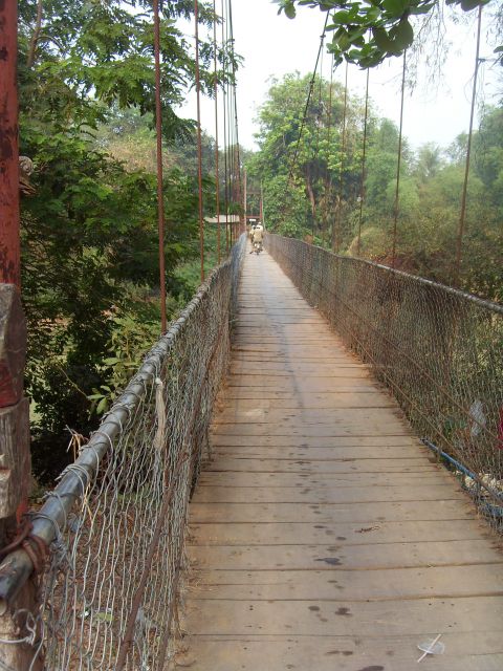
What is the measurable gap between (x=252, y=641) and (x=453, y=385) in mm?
2019

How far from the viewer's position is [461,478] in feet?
11.5

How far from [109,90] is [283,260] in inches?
528

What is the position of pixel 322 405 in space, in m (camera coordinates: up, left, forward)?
(-0.52, -0.53, 4.88)

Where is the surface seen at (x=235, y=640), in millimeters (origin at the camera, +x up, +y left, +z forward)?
(-991, 53, 2113)

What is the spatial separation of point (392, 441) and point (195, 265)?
9791 mm

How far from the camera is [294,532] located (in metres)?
2.87

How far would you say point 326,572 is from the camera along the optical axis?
2521mm

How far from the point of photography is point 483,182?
1805cm

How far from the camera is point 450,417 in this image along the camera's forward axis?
365 centimetres

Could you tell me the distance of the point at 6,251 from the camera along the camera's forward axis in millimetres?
827

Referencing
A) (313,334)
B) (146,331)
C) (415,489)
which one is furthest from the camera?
(313,334)

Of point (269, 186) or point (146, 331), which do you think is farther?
point (269, 186)

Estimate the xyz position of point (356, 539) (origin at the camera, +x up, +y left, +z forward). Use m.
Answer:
(-0.88, -0.45, 2.79)

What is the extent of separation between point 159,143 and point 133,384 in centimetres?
137

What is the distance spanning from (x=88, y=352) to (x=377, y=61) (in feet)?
13.7

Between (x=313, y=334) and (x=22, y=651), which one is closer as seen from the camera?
(x=22, y=651)

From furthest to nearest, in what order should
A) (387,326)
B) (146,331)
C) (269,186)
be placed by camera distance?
1. (269,186)
2. (387,326)
3. (146,331)

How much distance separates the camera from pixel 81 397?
7.05 meters

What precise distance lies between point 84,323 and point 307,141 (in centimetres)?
2735

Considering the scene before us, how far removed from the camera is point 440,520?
297 cm

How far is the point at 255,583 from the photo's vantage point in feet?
8.02

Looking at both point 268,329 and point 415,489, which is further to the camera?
point 268,329
